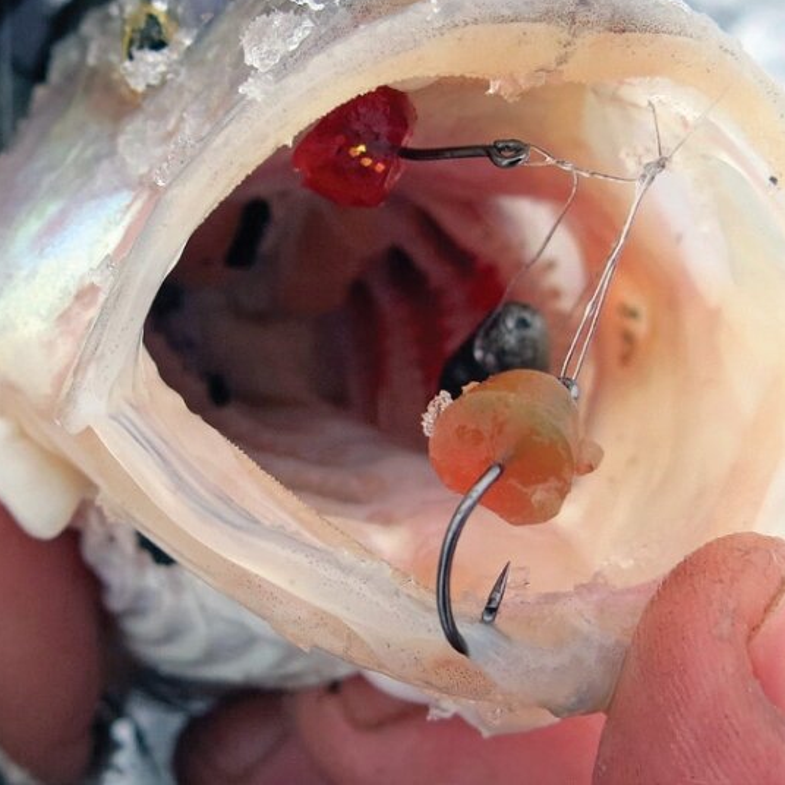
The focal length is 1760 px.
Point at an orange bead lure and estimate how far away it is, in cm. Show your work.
Position in the image: (514, 444)
Edge pixels: (434, 425), (598, 463)
Size in the image = sqrt((598 - 434)^2 + (463 - 425)^2) = 168 px
Real size: about 1.1 cm
Depth = focal length * real size / size in the image = 1760 * 1.1 / 168 = 11.5 cm
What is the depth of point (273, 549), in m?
0.116
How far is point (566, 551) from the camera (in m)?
0.130
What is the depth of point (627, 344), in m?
0.141
